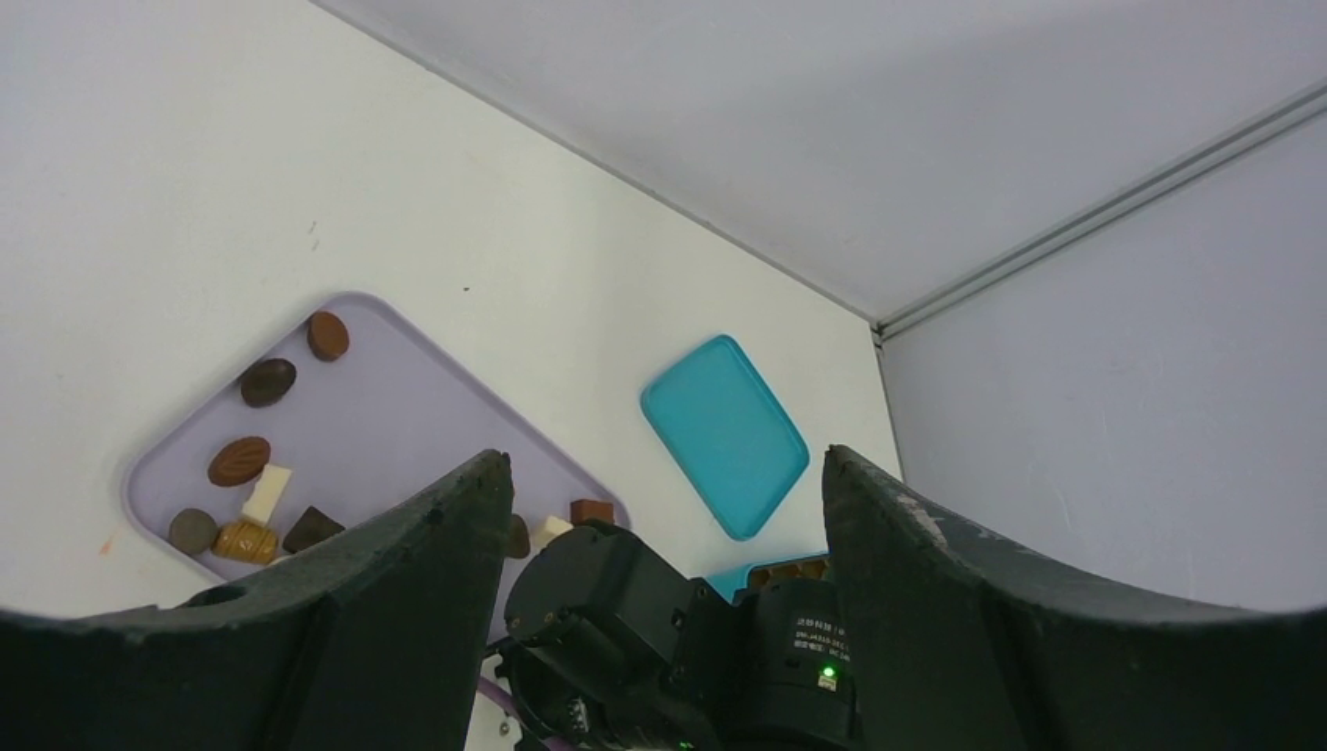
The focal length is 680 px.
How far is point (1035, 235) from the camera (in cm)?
94.7
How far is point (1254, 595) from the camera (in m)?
0.683
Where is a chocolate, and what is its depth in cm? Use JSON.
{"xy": [269, 376], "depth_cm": 42.9}
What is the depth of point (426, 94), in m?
0.652
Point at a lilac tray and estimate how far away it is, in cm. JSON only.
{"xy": [384, 415], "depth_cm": 48.7}
